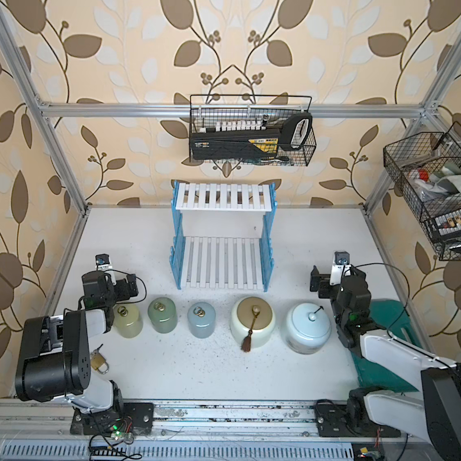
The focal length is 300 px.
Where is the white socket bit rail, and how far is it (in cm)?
(220, 127), 84.5 cm
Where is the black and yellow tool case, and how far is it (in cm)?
(294, 135), 88.4 cm
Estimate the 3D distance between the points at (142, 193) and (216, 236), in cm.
36.0
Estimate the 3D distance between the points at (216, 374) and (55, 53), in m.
0.991
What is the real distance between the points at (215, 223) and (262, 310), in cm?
44.2
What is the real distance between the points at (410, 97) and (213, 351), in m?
0.966
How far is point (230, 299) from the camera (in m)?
0.975
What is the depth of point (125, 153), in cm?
107.2
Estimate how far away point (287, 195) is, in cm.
122.4
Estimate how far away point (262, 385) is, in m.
0.815
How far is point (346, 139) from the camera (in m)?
1.028
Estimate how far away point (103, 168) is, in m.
1.126
